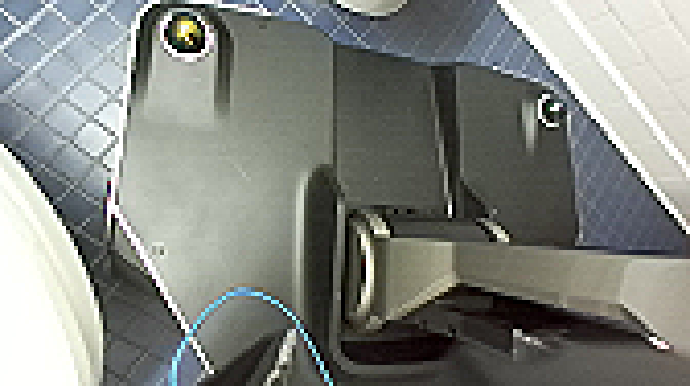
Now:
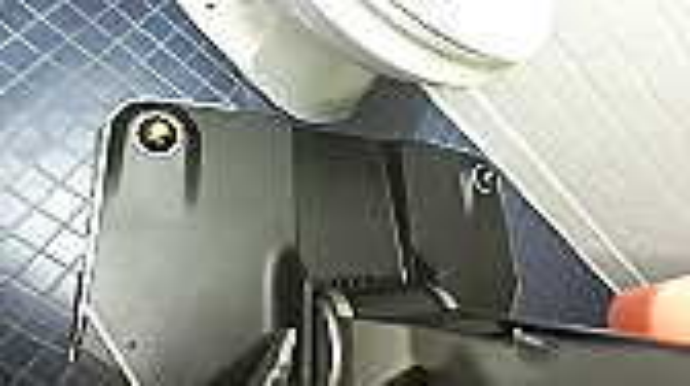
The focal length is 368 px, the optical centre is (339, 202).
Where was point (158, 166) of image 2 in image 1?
[186, 70]
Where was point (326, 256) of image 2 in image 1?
[364, 181]
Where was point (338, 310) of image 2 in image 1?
[375, 231]
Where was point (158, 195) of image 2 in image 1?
[187, 101]
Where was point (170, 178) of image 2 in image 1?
[199, 84]
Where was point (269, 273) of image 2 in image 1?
[301, 192]
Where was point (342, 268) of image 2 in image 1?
[381, 196]
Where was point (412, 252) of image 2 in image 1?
[461, 185]
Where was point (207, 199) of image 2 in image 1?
[238, 110]
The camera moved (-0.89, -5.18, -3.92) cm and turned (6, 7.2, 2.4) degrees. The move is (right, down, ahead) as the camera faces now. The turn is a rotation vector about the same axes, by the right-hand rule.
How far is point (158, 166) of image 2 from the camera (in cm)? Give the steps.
In image 1: (186, 70)
Lens distortion: small
Corrected for the turn = (186, 70) rotated by (-6, -7.2, -2.4) degrees = (130, 113)
Parallax in y = 113 - 166 = -53 px
Pixels from centre = 113 - 202 = -89 px
Depth = (focal length * move down - pixels from centre * move ahead) / parallax = (368 * (-5.18) - (-89) * (-3.92)) / (-53) = (-1906.24 - 348.88) / (-53) = -2255.12 / (-53) = 42.5 cm
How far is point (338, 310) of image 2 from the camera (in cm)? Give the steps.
In image 1: (375, 231)
Lens distortion: small
Corrected for the turn = (375, 231) rotated by (-6, -7.2, -2.4) degrees = (331, 269)
Parallax in y = 269 - 310 = -41 px
Pixels from centre = 269 - 202 = 67 px
Depth = (focal length * move down - pixels from centre * move ahead) / parallax = (368 * (-5.18) - 67 * (-3.92)) / (-41) = (-1906.24 - (-262.64)) / (-41) = -1643.6 / (-41) = 40.1 cm
